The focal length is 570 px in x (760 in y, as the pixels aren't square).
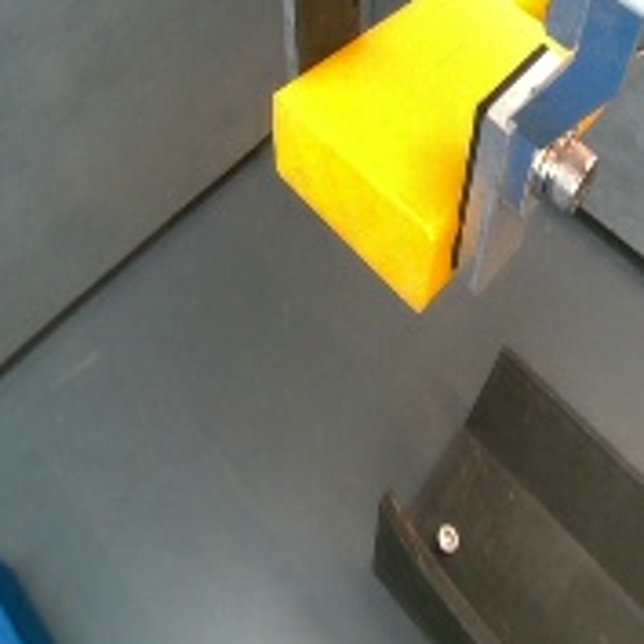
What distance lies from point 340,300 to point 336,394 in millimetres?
49

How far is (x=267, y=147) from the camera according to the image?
412mm

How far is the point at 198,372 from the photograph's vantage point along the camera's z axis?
338mm

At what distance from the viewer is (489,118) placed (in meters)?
0.103

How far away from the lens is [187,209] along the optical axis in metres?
0.389

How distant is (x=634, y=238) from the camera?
35.2 cm

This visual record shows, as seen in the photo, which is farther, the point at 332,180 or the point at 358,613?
the point at 358,613

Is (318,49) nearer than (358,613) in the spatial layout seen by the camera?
Yes

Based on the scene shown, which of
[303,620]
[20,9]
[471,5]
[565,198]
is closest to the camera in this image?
[565,198]

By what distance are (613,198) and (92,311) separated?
335mm

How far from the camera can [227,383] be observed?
0.335 meters

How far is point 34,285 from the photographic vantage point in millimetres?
340

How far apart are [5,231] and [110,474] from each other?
0.395 feet

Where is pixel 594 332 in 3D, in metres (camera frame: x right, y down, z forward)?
(0.168, 0.005, 0.340)

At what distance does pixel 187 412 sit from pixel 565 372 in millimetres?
220

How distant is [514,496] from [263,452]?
13.5 centimetres

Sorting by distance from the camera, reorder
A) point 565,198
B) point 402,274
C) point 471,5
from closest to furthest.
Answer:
point 565,198
point 402,274
point 471,5

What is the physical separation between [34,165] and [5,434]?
115mm

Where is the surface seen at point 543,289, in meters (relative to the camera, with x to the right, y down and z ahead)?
(0.142, -0.016, 0.355)

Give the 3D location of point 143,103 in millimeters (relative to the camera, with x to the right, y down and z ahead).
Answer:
(-112, -104, 361)

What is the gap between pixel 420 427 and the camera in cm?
32.0

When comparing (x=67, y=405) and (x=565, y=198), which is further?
(x=67, y=405)

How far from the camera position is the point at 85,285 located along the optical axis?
1.159ft
